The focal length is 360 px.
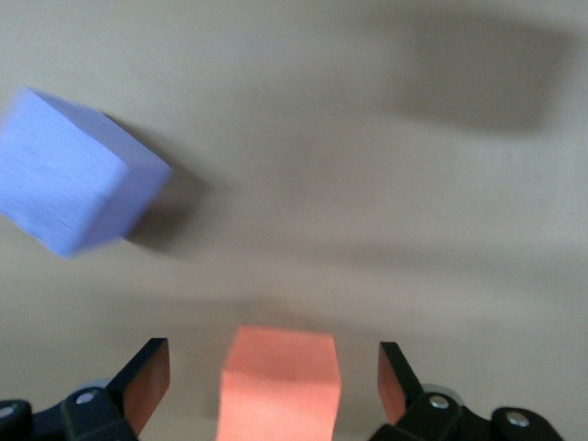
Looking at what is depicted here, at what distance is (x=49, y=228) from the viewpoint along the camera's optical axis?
0.164 metres

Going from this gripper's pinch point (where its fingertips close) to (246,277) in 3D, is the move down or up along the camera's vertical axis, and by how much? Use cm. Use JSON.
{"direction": "up", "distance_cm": 2.7}

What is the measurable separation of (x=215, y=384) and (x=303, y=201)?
0.460 feet

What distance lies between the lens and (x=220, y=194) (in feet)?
0.737

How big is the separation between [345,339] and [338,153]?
0.122 metres

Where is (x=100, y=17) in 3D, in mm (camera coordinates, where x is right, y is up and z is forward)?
(-117, 123, 210)

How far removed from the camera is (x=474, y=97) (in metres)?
0.214

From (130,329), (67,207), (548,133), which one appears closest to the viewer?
(67,207)

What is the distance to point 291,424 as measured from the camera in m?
0.184

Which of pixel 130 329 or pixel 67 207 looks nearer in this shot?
pixel 67 207

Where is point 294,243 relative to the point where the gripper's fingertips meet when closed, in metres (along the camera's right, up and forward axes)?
(0.009, 0.050, 0.065)

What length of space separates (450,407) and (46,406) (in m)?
0.275

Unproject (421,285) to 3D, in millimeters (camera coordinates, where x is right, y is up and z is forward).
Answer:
(81, -40, 233)

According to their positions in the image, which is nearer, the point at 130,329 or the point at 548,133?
the point at 548,133

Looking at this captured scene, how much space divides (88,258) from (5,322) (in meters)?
0.075

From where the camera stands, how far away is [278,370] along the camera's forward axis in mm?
189

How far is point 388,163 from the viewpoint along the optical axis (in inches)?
8.70

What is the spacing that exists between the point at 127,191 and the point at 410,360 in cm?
20.5

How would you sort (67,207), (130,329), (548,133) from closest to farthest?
1. (67,207)
2. (548,133)
3. (130,329)

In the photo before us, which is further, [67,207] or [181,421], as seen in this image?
[181,421]

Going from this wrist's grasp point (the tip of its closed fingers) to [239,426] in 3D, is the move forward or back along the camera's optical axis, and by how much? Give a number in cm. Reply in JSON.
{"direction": "forward", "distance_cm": 2.0}

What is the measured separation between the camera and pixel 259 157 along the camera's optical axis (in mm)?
221

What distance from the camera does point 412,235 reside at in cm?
22.8

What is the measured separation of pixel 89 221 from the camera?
0.166 metres

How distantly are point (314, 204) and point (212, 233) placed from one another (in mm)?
68

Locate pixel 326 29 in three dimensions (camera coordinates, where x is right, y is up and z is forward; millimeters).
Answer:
(18, 115, 210)

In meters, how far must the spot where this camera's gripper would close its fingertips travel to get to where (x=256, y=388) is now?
0.030
